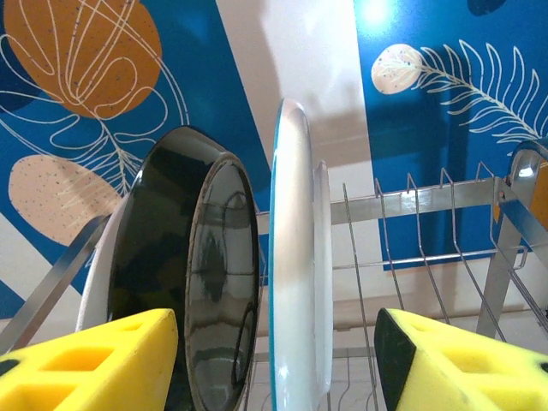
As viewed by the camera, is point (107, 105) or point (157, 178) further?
point (107, 105)

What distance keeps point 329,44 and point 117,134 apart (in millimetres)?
267

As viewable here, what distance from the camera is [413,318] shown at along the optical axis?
8.3cm

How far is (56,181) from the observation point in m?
0.458

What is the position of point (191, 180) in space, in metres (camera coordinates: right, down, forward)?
(-0.039, -0.012, 0.161)

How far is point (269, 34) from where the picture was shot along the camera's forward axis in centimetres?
32.9

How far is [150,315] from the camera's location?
0.276ft

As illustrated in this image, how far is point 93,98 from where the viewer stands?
1.248ft

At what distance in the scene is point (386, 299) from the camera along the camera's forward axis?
0.569m

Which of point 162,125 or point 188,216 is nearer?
point 188,216

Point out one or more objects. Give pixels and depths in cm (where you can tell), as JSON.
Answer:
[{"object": "blue-edged white plate", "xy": [291, 258], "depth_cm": 11.4}, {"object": "black-backed plate", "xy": [214, 282]}]

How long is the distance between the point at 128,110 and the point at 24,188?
219 mm

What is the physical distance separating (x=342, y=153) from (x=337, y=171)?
26 millimetres

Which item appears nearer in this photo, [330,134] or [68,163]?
[330,134]

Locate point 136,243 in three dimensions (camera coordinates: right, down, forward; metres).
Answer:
(-0.055, 0.015, 0.135)

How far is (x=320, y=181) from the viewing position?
0.151 metres

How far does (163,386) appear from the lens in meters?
0.085

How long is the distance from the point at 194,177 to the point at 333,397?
0.452 meters
